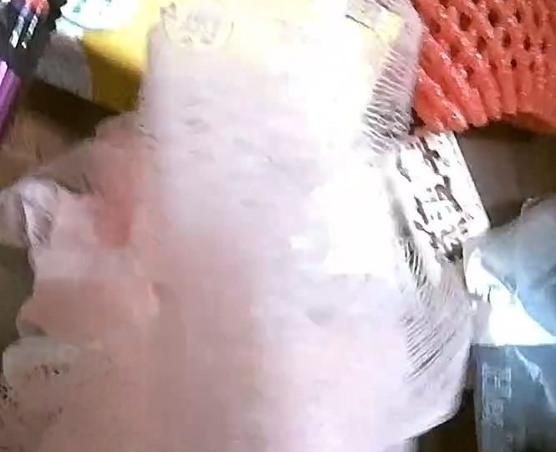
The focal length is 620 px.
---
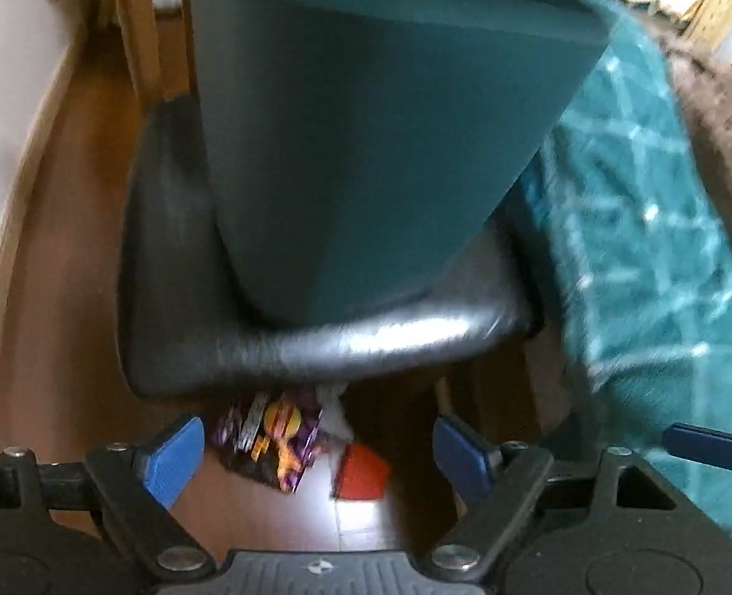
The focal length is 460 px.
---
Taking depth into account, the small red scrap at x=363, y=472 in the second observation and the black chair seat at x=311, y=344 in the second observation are 462 mm apart.
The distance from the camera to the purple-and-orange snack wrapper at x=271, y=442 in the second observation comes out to 762 mm.
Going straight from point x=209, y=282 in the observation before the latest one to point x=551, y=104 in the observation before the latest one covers 122 mm.
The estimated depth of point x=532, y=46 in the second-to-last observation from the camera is 156 mm.
